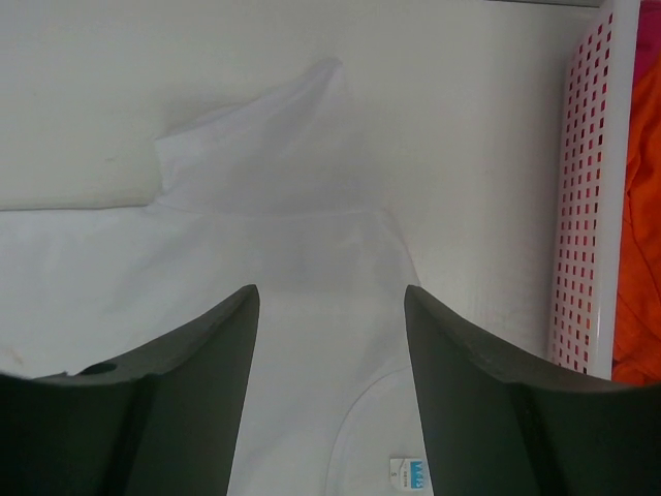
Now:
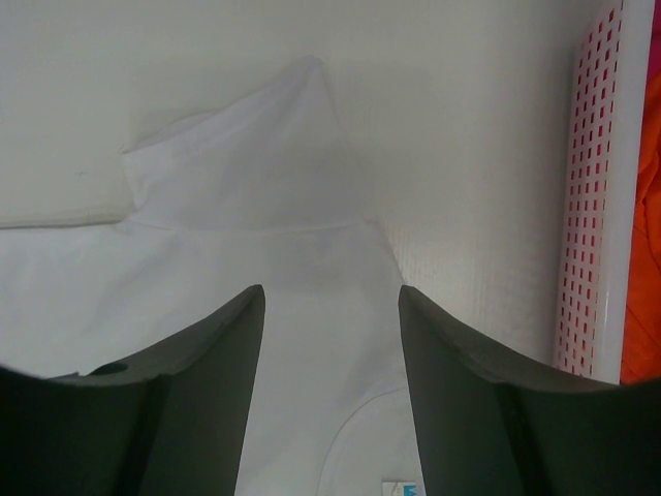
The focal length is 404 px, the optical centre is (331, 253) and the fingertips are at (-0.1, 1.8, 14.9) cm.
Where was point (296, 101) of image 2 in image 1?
[318, 97]
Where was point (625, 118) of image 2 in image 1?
[615, 114]
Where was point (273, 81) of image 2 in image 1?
[297, 78]
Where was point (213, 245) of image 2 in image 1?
[237, 228]
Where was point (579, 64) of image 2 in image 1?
[571, 73]
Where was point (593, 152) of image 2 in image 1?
[585, 147]
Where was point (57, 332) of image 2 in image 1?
[79, 312]
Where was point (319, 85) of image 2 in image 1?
[340, 83]
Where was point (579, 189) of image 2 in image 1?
[573, 183]
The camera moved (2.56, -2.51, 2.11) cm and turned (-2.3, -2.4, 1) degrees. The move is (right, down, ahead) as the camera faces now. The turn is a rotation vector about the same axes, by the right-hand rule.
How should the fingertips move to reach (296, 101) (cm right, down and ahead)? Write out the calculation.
In image 1: (318, 97)
Lens distortion: small
Corrected for the turn = (318, 97) rotated by (2.3, 2.4, -1) degrees = (332, 78)
Disparity in x = 332 - 296 = 36 px
Pixels from centre = 332 - 331 = 1 px
Depth = (focal length * move right - pixels from centre * move ahead) / disparity = (404 * 2.56 - 1 * 2.11) / 36 = (1034.24 - 2.11) / 36 = 1032.13 / 36 = 28.7 cm
Right of the camera = (x - centre x) * depth / focal length = (296 - 331) * 28.7 / 404 = -2.5 cm
Down from the camera = (y - centre y) * depth / focal length = (101 - 253) * 28.7 / 404 = -10.8 cm
Offset = (right, down, depth) - fingertips = (-2.5, -10.8, 28.7) - (-0.1, 1.8, 14.9) = (-2.4, -12.6, 13.8) cm
Is that point where the fingertips would close? no
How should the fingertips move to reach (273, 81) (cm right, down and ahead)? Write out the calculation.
In image 1: (297, 78)
Lens distortion: small
Corrected for the turn = (297, 78) rotated by (2.3, 2.4, -1) degrees = (310, 59)
Disparity in x = 310 - 273 = 37 px
Pixels from centre = 310 - 331 = -21 px
Depth = (focal length * move right - pixels from centre * move ahead) / disparity = (404 * 2.56 - (-21) * 2.11) / 37 = (1034.24 - (-44.31)) / 37 = 1078.55 / 37 = 29.1 cm
Right of the camera = (x - centre x) * depth / focal length = (273 - 331) * 29.1 / 404 = -4.2 cm
Down from the camera = (y - centre y) * depth / focal length = (81 - 253) * 29.1 / 404 = -12.4 cm
Offset = (right, down, depth) - fingertips = (-4.2, -12.4, 29.1) - (-0.1, 1.8, 14.9) = (-4.1, -14.2, 14.2) cm
Is that point where the fingertips would close? no
